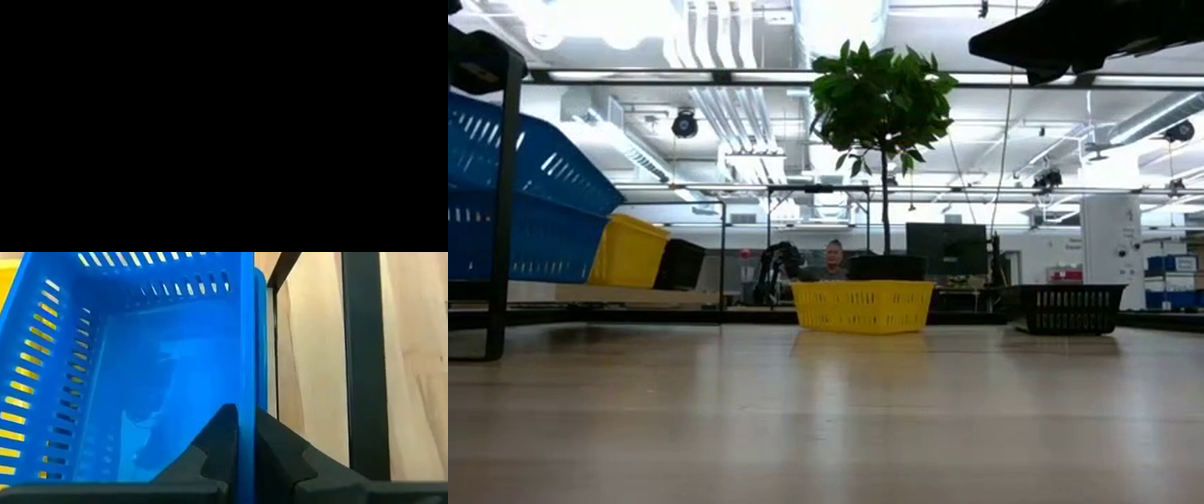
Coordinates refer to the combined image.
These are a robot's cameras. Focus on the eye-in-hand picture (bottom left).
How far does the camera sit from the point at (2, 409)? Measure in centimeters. 13.7 centimetres
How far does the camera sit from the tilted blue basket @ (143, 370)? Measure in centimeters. 17.9 centimetres
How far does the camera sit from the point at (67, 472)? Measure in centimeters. 15.9 centimetres
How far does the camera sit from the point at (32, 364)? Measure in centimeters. 15.1 centimetres
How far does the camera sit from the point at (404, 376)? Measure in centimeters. 30.6 centimetres
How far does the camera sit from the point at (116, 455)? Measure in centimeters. 16.2 centimetres
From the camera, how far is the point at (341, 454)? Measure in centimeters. 29.7 centimetres
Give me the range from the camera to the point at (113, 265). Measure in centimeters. 17.0 centimetres
